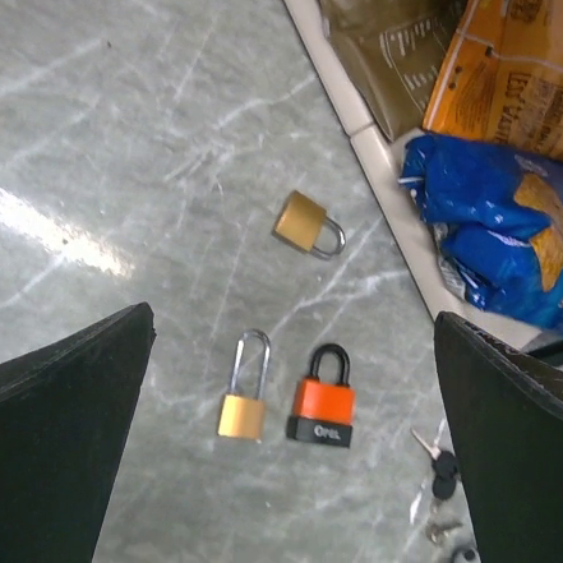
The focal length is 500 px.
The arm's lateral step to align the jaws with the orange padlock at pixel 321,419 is 1 centimeter to the right.
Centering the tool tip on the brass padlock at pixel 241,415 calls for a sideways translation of 4 centimeters to the left.
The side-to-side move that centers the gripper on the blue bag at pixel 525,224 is 14 centimeters to the right.
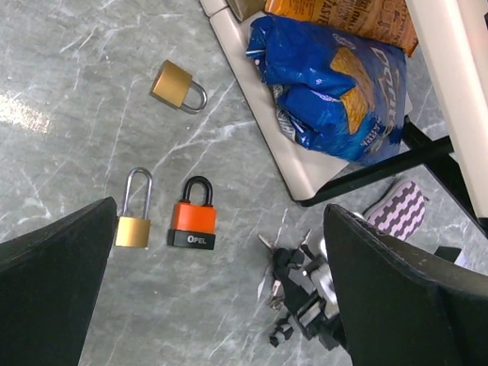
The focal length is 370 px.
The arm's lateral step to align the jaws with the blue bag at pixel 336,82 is 9 centimeters to the right.
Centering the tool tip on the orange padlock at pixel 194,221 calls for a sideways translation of 3 centimeters to the left.
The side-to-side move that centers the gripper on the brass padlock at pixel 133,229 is 9 centimeters to the left.
